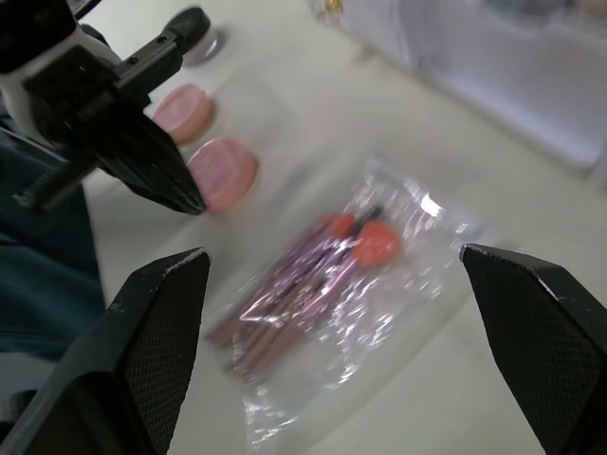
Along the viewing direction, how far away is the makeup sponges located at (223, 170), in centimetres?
26.7 cm
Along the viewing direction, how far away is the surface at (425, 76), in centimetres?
23.5 cm
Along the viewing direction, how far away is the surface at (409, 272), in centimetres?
18.7 cm
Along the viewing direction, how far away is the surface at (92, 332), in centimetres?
6.0 cm
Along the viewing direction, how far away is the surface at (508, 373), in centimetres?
8.1 cm
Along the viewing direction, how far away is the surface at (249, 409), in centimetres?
19.1 cm
